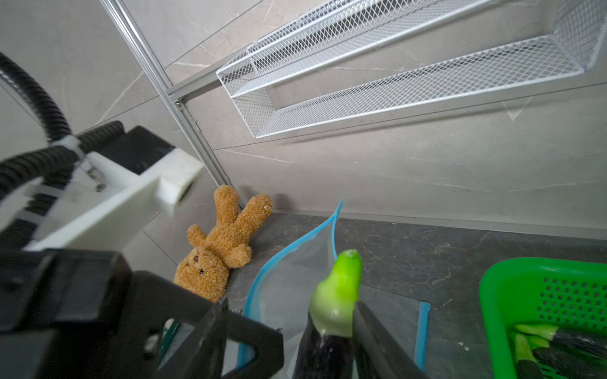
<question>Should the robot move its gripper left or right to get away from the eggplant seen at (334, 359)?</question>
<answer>left</answer>
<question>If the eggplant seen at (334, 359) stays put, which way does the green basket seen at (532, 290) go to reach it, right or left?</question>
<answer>left</answer>
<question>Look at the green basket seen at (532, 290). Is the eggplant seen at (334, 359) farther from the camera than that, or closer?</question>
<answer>closer</answer>
